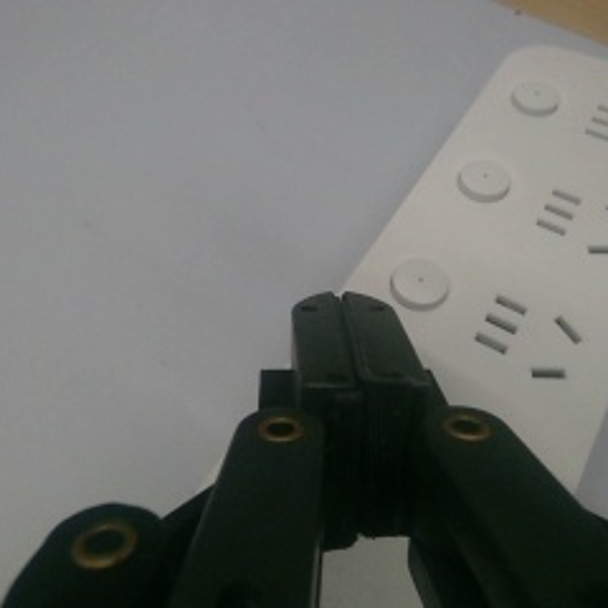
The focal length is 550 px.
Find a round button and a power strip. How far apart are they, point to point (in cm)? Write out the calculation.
Round button: at (419, 279), depth ≈ 14.6 cm
Power strip: at (513, 262), depth ≈ 14.9 cm
Offset across the image ≈ 2.7 cm
Depth offset = 14.9 − 14.6 = 0.3 cm
Distance = √(offset across the image² + depth offset²) = √(2.7² + 0.3²) = 2.7 cm
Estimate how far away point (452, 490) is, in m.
0.061
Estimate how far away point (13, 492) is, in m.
0.152
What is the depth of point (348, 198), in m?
0.206
